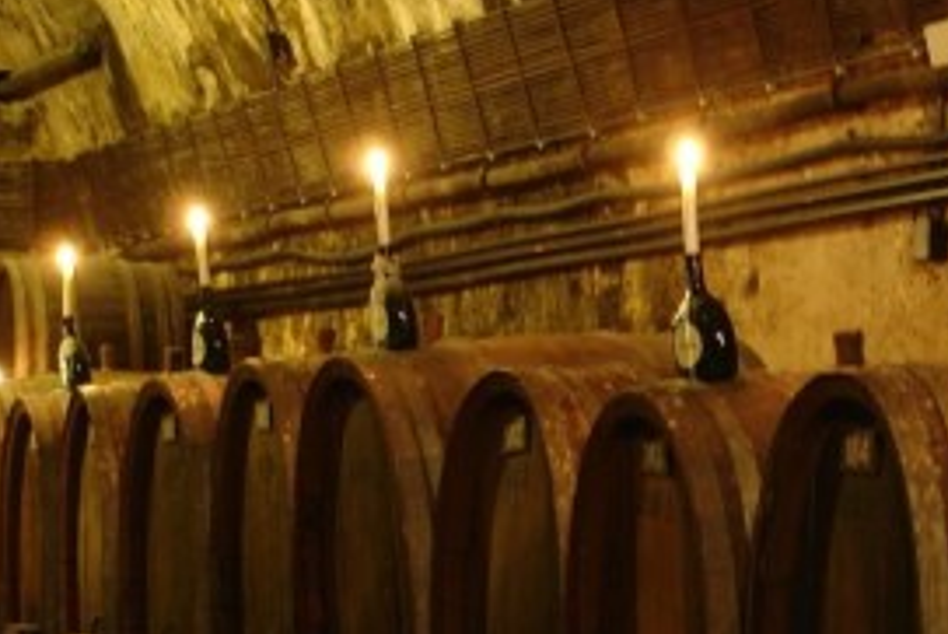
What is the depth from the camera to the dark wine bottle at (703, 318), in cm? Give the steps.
Edges: (694, 253), (711, 383)
Actual size parallel to the image plane: about 23.5 cm
Apparent size = sqrt((711 - 694)^2 + (383 - 253)^2) = 131 px
Focal length: about 2750 px
Depth = focal length * actual size / apparent size = 2750 * 23.5 / 131 = 493.3 cm
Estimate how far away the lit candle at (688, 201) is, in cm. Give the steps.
Edges: (688, 132), (688, 255)
Actual size parallel to the image plane: about 22.5 cm
Apparent size = 255 - 132 = 123 px
Depth = focal length * actual size / apparent size = 2750 * 22.5 / 123 = 503.0 cm
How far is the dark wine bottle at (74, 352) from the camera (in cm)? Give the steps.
Edges: (71, 314), (77, 390)
Actual size parallel to the image plane: about 22.2 cm
Apparent size = sqrt((77 - 71)^2 + (390 - 314)^2) = 76 px
Depth = focal length * actual size / apparent size = 2750 * 22.2 / 76 = 803.3 cm
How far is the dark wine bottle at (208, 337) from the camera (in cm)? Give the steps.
Edges: (208, 291), (211, 375)
Actual size parallel to the image plane: about 22.8 cm
Apparent size = sqrt((211 - 208)^2 + (375 - 291)^2) = 84 px
Depth = focal length * actual size / apparent size = 2750 * 22.8 / 84 = 746.4 cm
